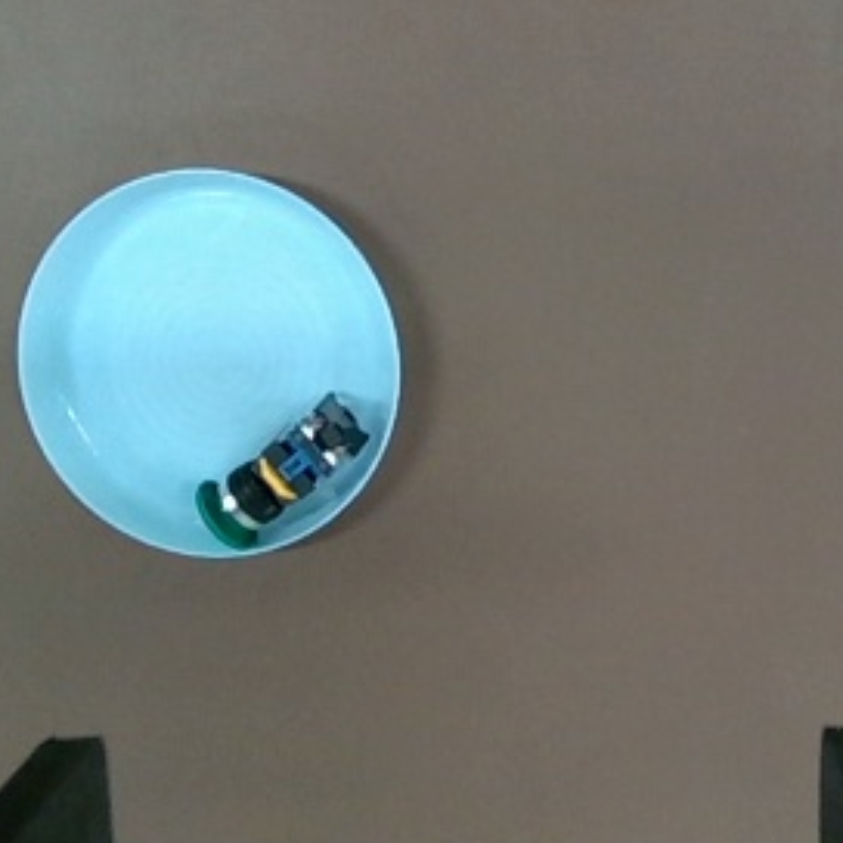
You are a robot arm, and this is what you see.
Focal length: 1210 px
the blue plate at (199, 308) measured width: 18.4 cm
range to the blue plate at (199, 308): 57.6 cm
